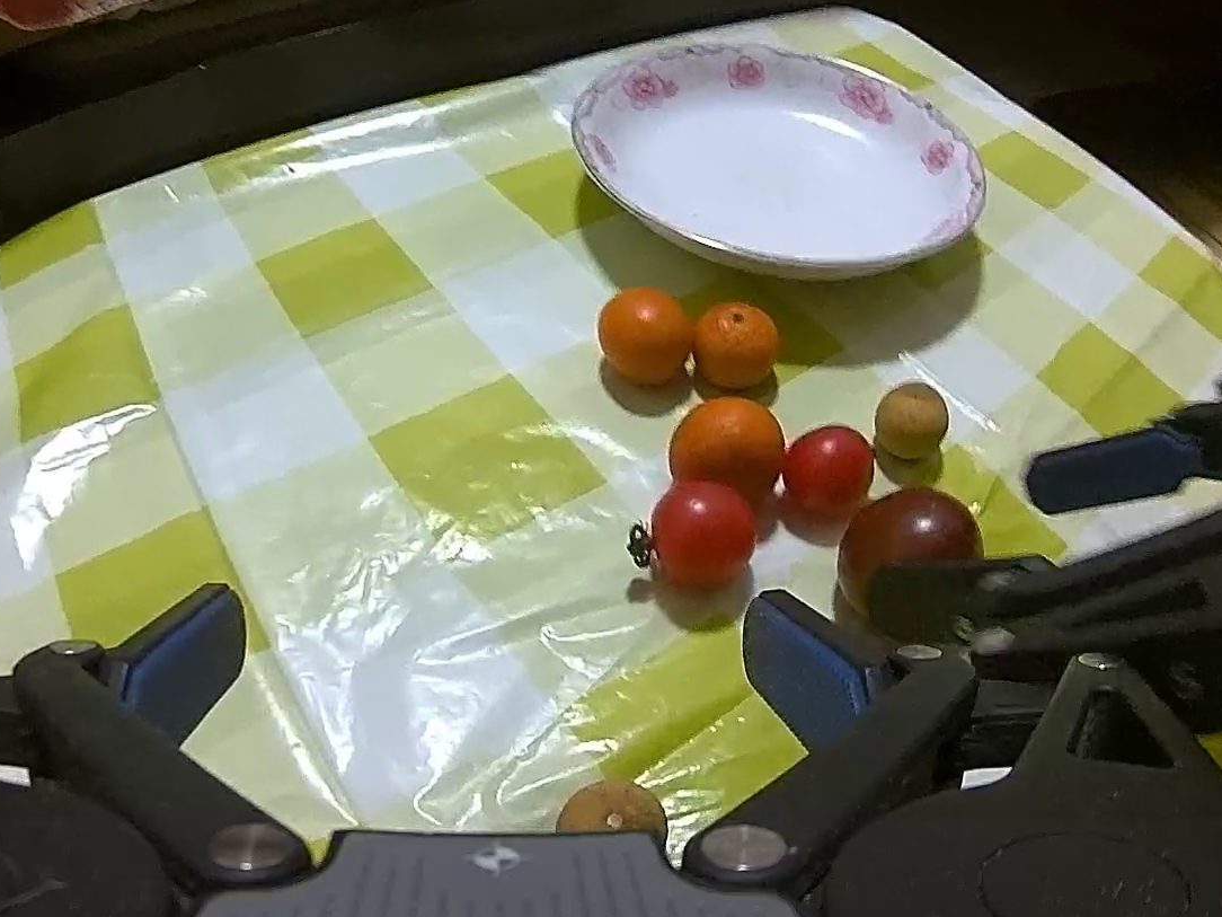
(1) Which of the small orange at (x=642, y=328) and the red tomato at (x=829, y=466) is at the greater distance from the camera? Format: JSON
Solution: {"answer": "small orange"}
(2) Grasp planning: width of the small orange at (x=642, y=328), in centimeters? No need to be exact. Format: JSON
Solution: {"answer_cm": 3}
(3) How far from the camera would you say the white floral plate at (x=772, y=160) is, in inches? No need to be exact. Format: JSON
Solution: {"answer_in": 14}
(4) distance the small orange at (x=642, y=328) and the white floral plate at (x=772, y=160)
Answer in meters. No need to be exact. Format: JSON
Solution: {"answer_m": 0.15}
